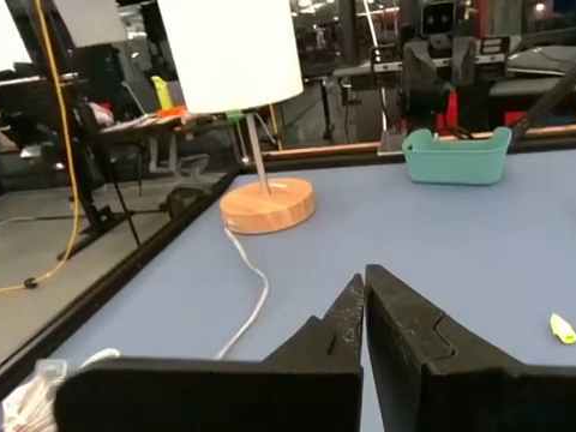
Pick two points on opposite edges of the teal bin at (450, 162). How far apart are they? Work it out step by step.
Physical span ≈ 14.4 cm
Opposite edges: (406, 158), (506, 155)
Span in pixels = √((506 - 406)² + (158 - 155)²) = 100 px
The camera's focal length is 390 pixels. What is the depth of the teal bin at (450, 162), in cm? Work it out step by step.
Distance = focal length × physical span / span in pixels = 390 × 14.4 / 100 = 56.2 cm
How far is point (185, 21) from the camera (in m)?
0.437
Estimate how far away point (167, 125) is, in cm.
215.1
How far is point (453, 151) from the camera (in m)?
0.575
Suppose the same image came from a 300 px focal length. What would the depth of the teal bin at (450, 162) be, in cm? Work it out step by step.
Distance = focal length × physical span / span in pixels = 300 × 14.4 / 100 = 43.2 cm
